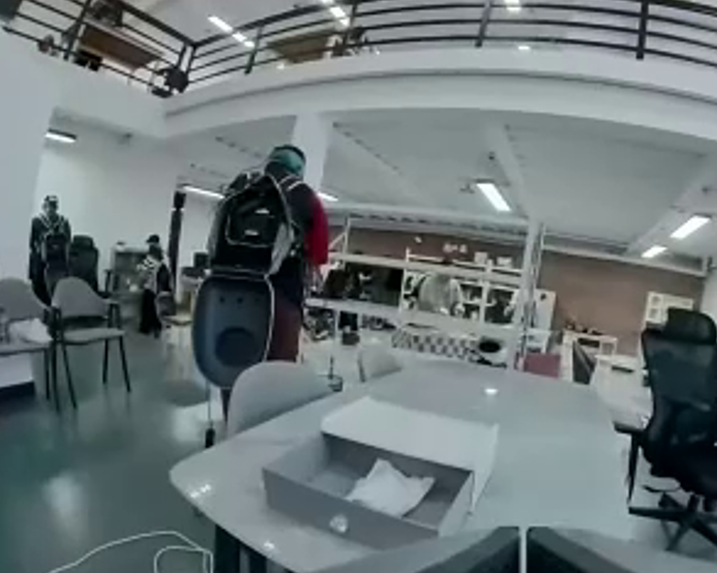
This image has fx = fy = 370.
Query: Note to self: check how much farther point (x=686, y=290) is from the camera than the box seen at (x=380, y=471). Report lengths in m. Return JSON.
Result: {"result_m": 3.62}
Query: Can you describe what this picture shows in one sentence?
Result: A large workshop or office space with a table holding an open grey box in front, chairs around it, a few people wearing backpacks, cluttered shelves at the back, and a railed balcony above.
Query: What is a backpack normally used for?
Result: Carrying belongings on your back
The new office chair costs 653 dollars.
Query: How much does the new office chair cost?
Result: 653 dollars
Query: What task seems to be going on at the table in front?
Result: Probably packing or unpacking a box
